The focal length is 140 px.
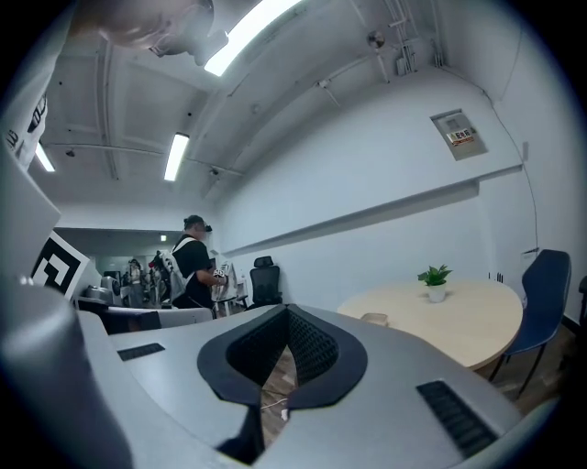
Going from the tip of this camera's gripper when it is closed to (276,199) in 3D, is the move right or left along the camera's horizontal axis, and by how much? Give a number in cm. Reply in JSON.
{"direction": "left", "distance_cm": 24.7}

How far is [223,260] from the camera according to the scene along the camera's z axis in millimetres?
3420

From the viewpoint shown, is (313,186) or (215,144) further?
(215,144)

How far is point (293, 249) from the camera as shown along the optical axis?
2067 mm

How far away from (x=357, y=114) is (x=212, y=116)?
197.6 centimetres

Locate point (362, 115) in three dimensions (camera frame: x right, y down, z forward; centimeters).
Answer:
(84.9, -143.5, 126.9)

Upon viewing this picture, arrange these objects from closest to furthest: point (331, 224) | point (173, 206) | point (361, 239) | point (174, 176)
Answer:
point (361, 239), point (331, 224), point (174, 176), point (173, 206)

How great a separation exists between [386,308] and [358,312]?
0.525ft

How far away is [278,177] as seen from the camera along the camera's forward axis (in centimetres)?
210.9

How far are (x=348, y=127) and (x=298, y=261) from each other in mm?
1916

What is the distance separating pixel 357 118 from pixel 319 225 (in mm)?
1463

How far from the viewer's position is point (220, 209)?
11.282ft

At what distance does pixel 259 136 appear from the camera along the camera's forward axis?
1.943 metres

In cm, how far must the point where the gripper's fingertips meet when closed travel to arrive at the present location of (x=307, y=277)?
188.7

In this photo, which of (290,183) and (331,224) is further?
(290,183)

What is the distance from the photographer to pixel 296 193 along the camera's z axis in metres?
1.881

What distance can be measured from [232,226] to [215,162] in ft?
4.715

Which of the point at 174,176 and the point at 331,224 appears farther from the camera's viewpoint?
the point at 174,176

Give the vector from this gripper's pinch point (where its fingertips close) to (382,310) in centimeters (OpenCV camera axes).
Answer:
(48.5, 36.1, 50.5)

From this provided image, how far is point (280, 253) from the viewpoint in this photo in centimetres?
222.4

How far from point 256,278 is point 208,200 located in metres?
2.816

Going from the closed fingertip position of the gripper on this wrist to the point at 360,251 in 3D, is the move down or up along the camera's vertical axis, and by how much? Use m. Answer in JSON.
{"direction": "down", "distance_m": 0.144}

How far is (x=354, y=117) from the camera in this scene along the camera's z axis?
1336 millimetres

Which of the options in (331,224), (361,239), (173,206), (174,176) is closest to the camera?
(361,239)

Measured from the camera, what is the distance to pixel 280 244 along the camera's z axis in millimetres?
2228

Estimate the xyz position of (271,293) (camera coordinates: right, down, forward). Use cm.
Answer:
(-31.3, 90.2, 198.4)

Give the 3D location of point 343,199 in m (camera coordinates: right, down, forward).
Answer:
(0.567, -0.390, 1.471)
